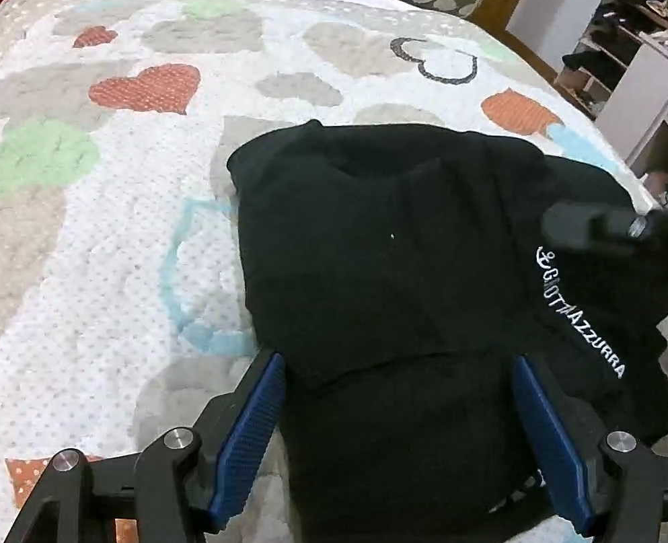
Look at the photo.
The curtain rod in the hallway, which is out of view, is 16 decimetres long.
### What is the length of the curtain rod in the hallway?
The curtain rod in the hallway is 16 decimetres long.

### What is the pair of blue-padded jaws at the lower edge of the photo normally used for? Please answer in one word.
Gripping

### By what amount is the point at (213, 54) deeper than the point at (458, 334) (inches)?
7.5 inches

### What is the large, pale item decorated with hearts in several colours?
A quilted bed cover

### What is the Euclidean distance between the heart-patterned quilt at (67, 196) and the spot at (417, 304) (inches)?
7.5 inches

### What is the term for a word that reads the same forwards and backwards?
A word that reads the same forwards and backwards is called a palindrome.

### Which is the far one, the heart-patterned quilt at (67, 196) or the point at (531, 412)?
the heart-patterned quilt at (67, 196)

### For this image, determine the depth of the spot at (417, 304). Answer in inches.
5.5 inches

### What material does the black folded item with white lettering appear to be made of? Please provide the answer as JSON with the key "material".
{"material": "fabric"}

